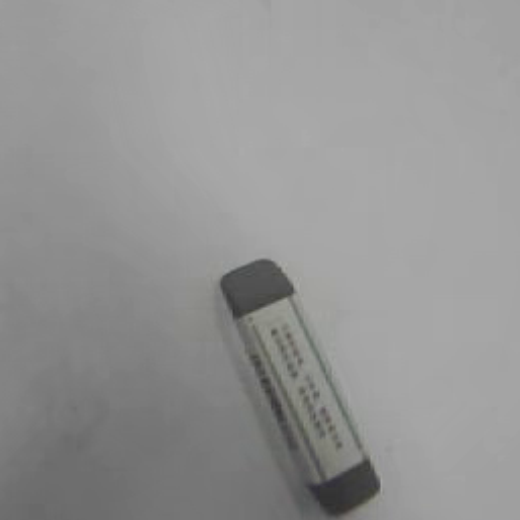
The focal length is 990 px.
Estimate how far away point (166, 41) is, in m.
0.256
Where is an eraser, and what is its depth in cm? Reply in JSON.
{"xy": [286, 355], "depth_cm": 24.7}
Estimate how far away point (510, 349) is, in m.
0.273
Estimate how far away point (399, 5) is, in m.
0.275
